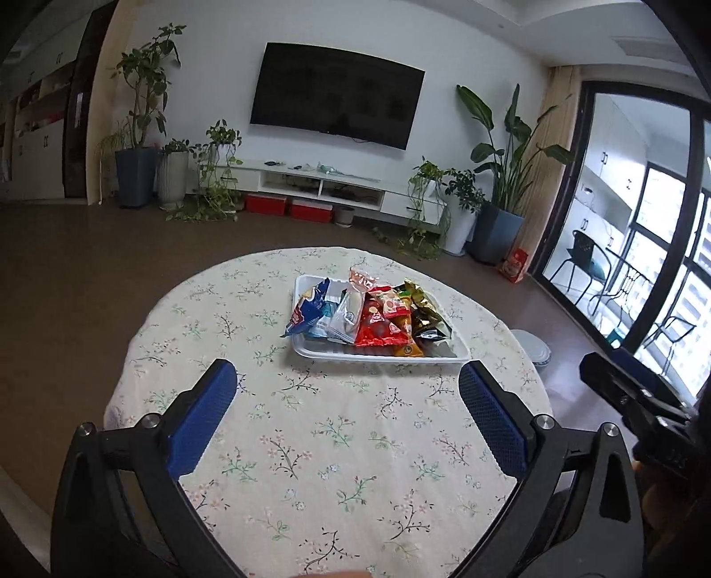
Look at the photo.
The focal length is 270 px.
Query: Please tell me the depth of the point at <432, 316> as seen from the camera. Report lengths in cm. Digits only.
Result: 43.4
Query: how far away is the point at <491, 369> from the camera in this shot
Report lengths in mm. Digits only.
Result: 418
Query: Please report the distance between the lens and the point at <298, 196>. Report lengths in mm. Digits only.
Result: 2066
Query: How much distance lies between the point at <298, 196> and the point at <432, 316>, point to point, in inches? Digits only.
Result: 73.5
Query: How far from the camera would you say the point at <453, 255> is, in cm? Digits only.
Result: 227.7
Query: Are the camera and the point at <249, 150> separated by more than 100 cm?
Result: yes
